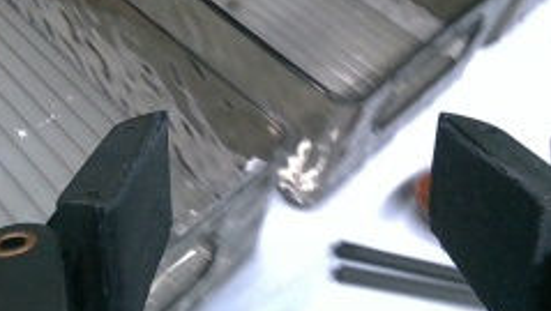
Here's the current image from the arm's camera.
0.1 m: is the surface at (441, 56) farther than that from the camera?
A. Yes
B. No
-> A
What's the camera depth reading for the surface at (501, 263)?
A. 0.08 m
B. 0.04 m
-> A
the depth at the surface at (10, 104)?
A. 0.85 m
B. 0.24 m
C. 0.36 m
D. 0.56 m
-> B
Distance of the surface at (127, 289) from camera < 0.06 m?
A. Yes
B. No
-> B
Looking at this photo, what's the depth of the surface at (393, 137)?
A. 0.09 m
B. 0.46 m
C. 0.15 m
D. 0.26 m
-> D
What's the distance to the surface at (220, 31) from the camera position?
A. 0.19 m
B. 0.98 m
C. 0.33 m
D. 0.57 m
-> A
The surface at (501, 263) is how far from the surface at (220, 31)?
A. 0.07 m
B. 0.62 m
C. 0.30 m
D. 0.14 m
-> D
